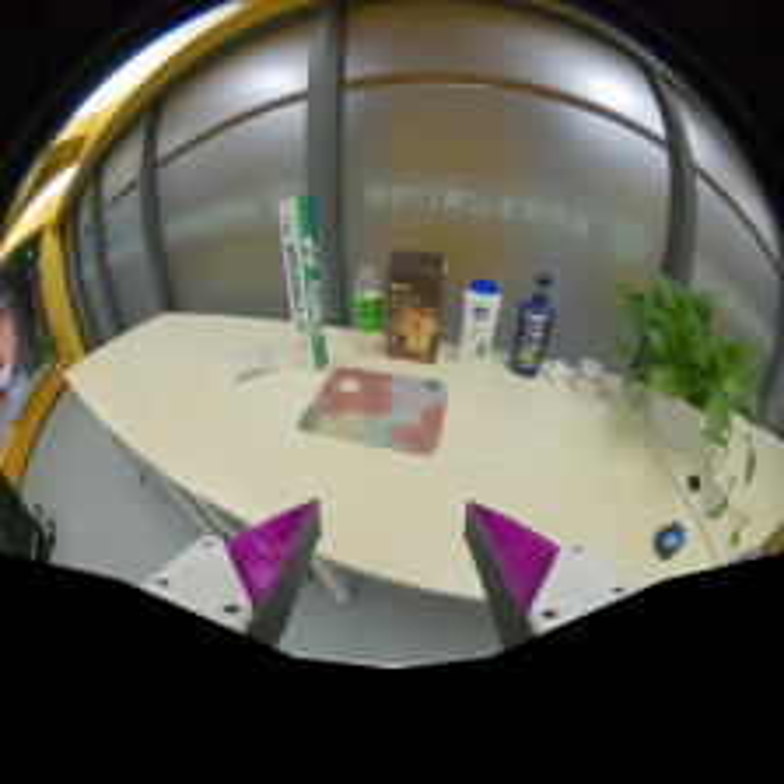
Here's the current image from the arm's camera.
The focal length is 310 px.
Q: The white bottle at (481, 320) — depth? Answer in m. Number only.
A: 0.62
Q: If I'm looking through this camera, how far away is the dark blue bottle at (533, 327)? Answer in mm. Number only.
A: 592
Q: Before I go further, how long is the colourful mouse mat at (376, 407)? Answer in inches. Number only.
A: 10
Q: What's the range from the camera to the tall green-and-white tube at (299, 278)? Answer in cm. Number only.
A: 55
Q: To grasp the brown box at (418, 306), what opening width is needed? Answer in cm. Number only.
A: 12
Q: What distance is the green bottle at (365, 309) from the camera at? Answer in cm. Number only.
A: 67
